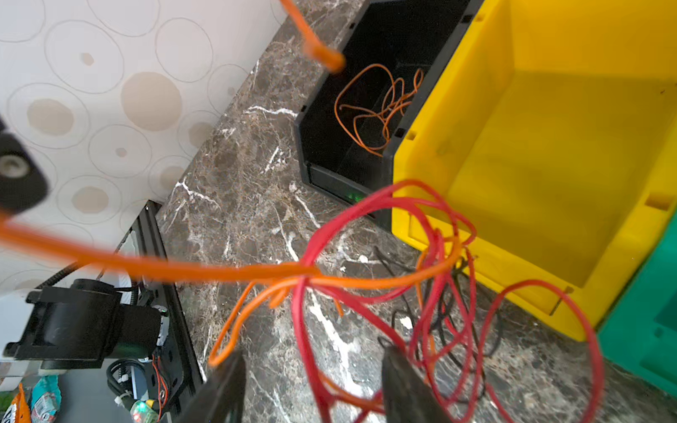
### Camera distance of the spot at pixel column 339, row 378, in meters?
0.244 m

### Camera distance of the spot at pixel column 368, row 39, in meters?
0.285 m

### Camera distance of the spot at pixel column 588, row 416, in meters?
0.170 m

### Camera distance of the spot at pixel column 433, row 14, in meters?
0.246 m

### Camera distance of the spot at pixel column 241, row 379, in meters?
0.091 m

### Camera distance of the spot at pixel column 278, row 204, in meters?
0.359 m

